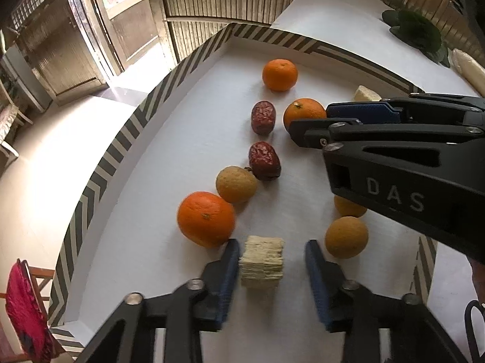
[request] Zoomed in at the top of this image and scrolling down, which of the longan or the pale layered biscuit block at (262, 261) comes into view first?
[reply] The longan
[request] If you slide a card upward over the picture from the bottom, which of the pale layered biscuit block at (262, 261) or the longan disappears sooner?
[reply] The pale layered biscuit block
